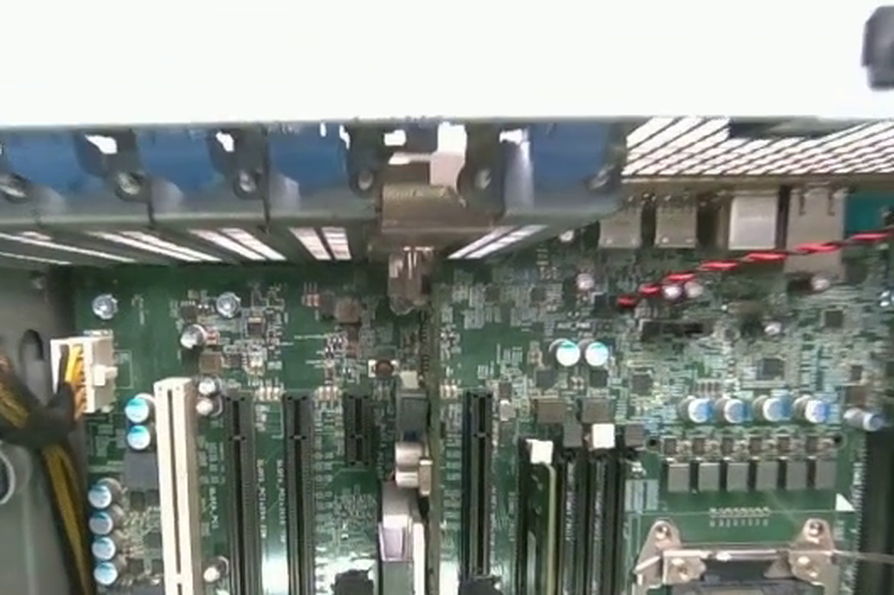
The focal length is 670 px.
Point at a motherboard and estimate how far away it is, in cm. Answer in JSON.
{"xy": [605, 423], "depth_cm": 22.3}
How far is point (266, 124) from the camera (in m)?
0.075
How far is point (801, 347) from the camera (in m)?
0.229
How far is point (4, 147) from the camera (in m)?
0.102
